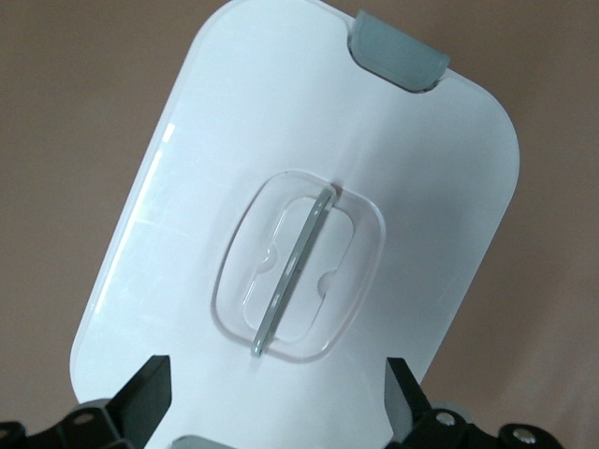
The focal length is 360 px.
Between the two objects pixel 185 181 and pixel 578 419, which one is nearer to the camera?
pixel 185 181

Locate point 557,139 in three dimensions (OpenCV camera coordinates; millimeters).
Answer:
(173, -60, 244)

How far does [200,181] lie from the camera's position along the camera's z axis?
22.9cm

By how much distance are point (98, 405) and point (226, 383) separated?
0.15m

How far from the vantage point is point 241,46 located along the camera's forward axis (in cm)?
21.9

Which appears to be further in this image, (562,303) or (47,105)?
(562,303)

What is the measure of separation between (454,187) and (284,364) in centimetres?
16.8

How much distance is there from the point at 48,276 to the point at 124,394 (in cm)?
15.8

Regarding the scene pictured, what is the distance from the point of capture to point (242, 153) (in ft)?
0.75

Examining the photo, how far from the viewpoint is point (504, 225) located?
251 mm

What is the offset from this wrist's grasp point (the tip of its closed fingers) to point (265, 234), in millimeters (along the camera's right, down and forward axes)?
(-14, -58, 73)

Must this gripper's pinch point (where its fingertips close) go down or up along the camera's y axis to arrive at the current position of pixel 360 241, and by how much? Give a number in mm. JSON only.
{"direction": "up", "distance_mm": 53}

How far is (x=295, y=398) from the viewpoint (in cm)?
25.7

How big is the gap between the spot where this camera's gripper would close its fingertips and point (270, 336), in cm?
8.6

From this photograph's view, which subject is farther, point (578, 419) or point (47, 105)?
point (578, 419)

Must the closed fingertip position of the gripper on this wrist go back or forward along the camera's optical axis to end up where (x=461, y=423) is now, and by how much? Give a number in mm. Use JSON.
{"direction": "back", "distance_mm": 62}

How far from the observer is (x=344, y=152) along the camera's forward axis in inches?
9.18

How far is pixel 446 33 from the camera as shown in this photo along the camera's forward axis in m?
0.23

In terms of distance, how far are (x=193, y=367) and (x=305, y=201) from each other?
0.14 metres

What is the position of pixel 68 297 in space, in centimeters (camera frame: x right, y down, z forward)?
(-15.3, 4.5, 23.5)

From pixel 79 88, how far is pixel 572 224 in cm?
33.9

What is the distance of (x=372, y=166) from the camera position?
0.24m

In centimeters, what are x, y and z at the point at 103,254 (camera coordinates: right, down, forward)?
(-12.8, 1.7, 23.3)

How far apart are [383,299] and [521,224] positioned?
4.35 inches

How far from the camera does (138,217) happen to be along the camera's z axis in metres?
0.23
